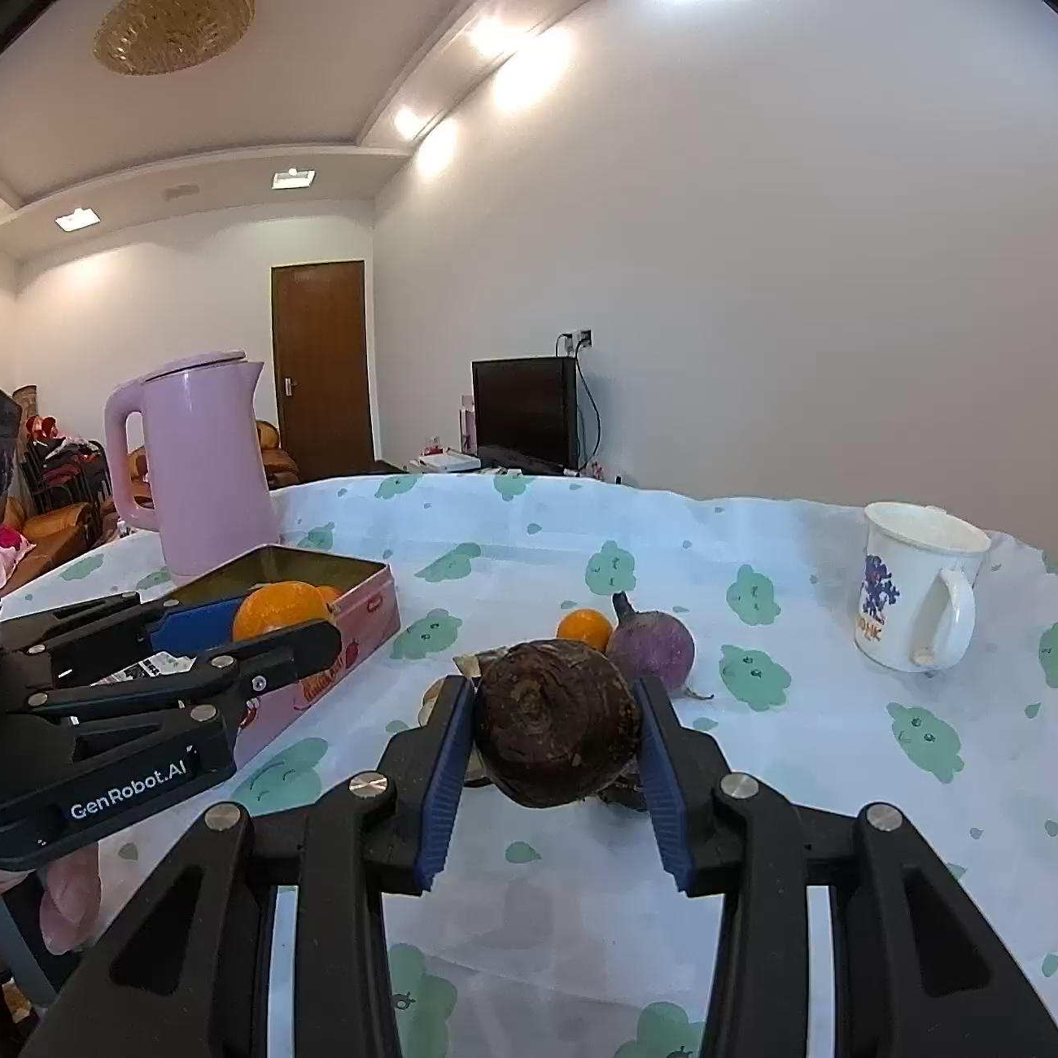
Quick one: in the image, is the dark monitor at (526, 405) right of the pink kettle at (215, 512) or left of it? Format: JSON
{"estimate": "right"}

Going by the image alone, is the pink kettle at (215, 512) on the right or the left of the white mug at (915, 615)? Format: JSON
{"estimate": "left"}

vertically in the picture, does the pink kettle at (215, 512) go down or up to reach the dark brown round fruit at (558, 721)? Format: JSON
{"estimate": "down"}

